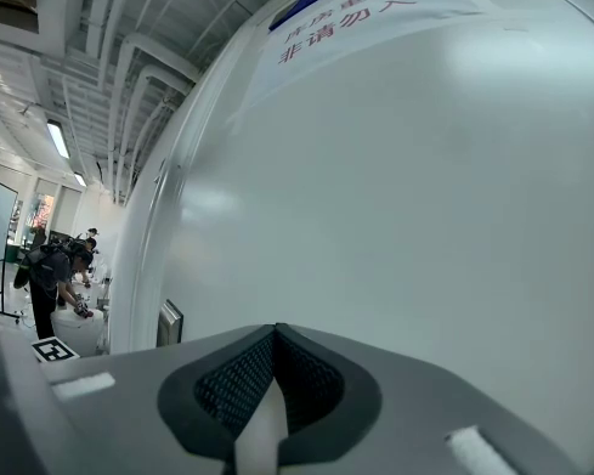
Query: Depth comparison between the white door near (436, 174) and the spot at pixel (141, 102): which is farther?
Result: Between the white door near (436, 174) and the spot at pixel (141, 102), the greater distance from the camera belongs to the spot at pixel (141, 102).
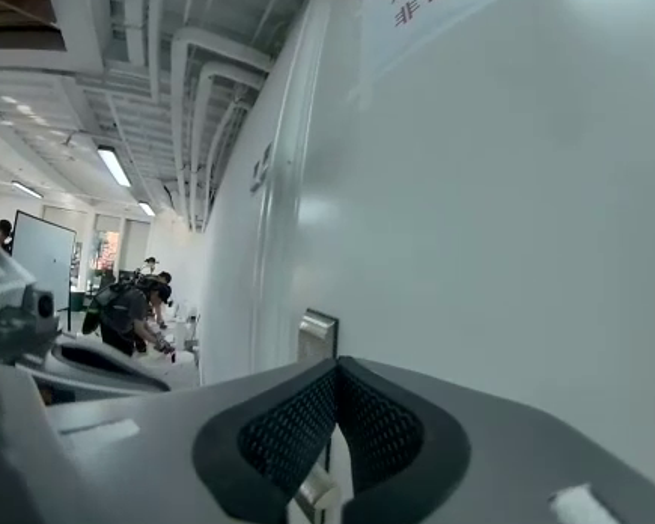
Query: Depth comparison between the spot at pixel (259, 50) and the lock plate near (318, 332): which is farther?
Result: Between the spot at pixel (259, 50) and the lock plate near (318, 332), the greater distance from the camera belongs to the spot at pixel (259, 50).
